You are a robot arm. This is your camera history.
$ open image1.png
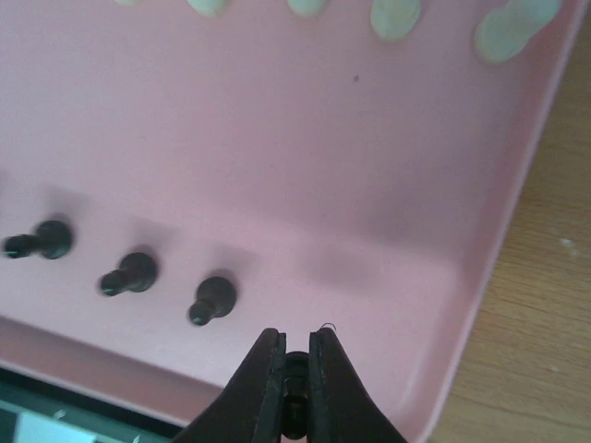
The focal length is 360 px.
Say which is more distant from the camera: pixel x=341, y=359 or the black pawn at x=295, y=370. The black pawn at x=295, y=370.
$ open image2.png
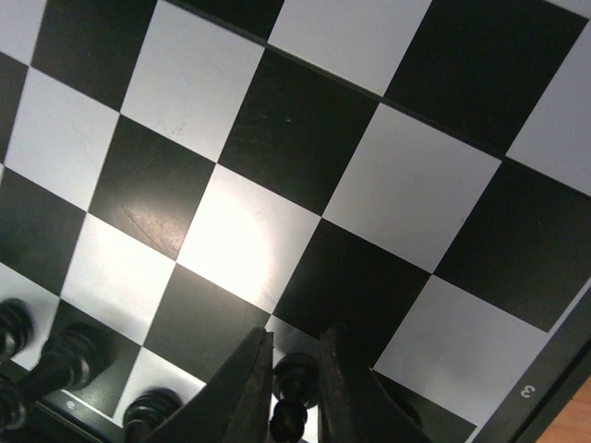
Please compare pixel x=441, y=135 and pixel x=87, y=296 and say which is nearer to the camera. Pixel x=441, y=135.
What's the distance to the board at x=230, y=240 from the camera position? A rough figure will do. 10 centimeters.
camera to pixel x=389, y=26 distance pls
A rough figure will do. 8 centimeters.
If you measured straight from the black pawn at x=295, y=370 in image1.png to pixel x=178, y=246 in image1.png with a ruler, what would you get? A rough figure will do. 7 centimeters.
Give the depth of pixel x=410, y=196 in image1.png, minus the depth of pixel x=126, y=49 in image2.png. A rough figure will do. 3 centimeters.
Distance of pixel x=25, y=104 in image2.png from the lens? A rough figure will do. 11 centimeters.
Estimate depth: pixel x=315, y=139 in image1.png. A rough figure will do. 13 centimeters.
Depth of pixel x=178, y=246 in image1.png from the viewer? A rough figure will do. 14 centimeters.
